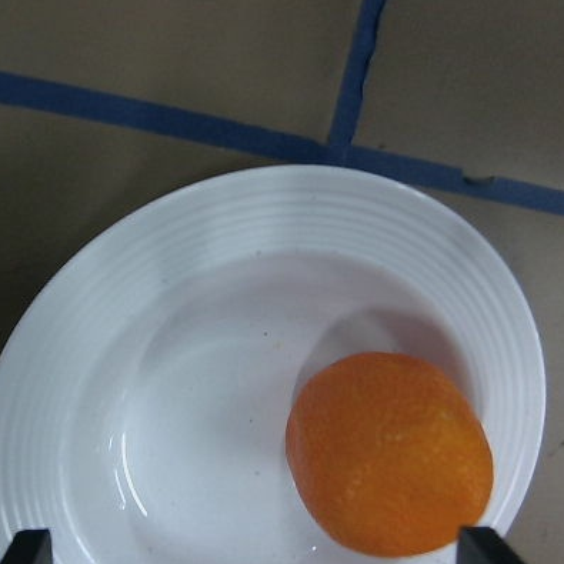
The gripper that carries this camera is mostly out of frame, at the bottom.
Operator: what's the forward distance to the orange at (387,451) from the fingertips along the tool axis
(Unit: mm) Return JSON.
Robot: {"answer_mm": 60}
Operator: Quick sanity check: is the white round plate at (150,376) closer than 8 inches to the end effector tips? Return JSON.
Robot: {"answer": true}
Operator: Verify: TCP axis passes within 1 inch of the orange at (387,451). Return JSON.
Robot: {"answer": false}
